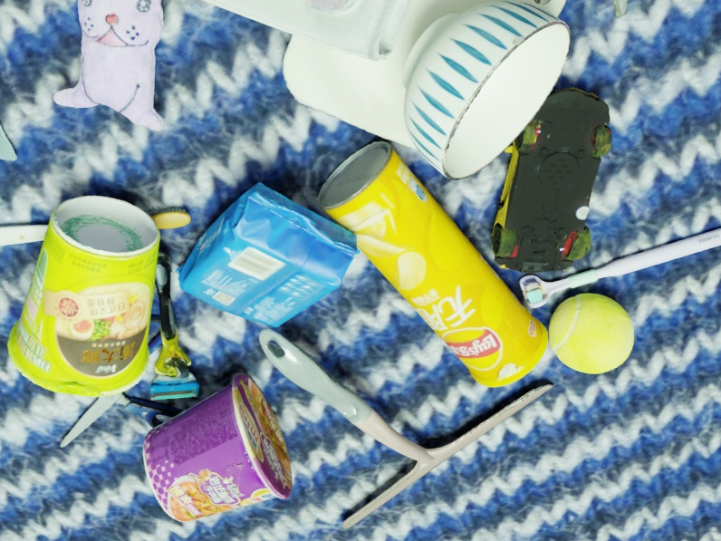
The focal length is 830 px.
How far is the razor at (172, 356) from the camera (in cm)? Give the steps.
Edge pixels: (163, 253), (163, 400)
Physical size across the line of sight ≈ 12.2 cm
Apparent size = 400 - 253 = 147 px
Depth = focal length * physical size / apparent size = 830 * 12.2 / 147 = 68.9 cm
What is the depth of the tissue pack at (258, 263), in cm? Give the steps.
Edge pixels: (210, 225), (335, 290)
Physical size across the line of sight ≈ 10.7 cm
Apparent size = sqrt((335 - 210)^2 + (290 - 225)^2) = 141 px
Depth = focal length * physical size / apparent size = 830 * 10.7 / 141 = 63.0 cm
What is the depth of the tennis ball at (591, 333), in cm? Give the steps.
Edge pixels: (548, 332), (634, 332)
Physical size across the line of sight ≈ 7.0 cm
Apparent size = 634 - 548 = 86 px
Depth = focal length * physical size / apparent size = 830 * 7.0 / 86 = 67.6 cm
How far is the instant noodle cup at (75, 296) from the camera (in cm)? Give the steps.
Edge pixels: (83, 196), (83, 395)
Physical size across the line of sight ≈ 15.1 cm
Apparent size = 395 - 196 = 199 px
Depth = focal length * physical size / apparent size = 830 * 15.1 / 199 = 63.0 cm
